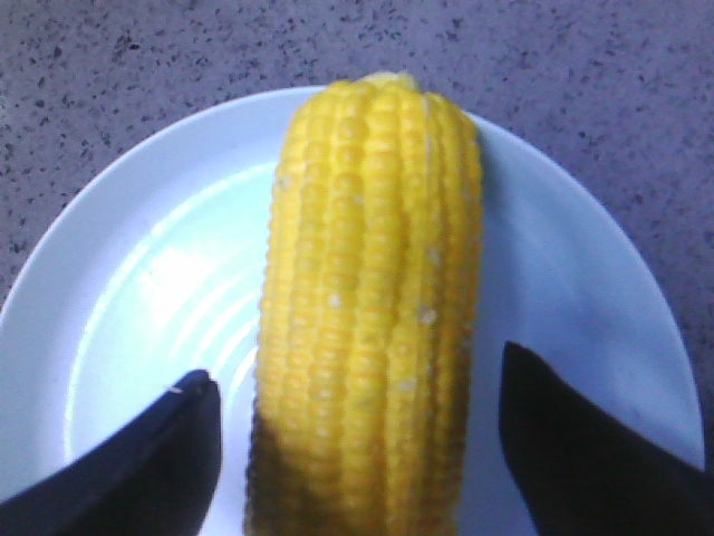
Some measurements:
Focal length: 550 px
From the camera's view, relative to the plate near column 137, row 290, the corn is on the right.
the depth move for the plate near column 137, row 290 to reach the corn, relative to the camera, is closer
